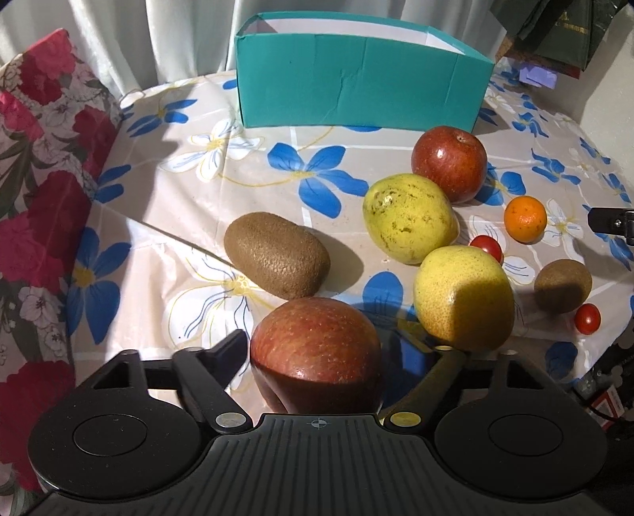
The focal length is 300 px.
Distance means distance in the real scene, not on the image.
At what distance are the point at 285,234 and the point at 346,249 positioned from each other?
58 mm

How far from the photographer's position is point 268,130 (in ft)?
0.982

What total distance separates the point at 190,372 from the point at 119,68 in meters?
0.527

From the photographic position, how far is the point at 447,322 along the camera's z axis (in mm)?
141

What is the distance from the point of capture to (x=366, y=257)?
0.208 m

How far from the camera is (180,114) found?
0.329 meters

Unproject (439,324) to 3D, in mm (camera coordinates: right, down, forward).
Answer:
(65, 33, 145)

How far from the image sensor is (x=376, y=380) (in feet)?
0.328

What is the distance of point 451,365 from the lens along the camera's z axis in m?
0.086

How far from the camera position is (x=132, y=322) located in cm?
16.9

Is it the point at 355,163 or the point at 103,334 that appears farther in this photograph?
the point at 355,163

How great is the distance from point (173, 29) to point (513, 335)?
574 millimetres

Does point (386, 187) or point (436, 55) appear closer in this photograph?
point (386, 187)

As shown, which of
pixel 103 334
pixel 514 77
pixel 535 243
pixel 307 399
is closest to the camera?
pixel 307 399

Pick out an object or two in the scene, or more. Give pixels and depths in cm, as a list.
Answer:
- teal box (357, 95): 27.7 cm
- tangerine (525, 218): 20.3 cm
- pear (464, 298): 13.8 cm
- flowered tablecloth (190, 119): 31.7 cm
- small kiwi (563, 286): 16.5 cm

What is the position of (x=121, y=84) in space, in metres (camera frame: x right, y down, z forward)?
(-0.339, -0.306, 0.359)

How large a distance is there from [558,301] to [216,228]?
27.0 cm

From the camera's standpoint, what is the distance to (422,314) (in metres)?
0.155
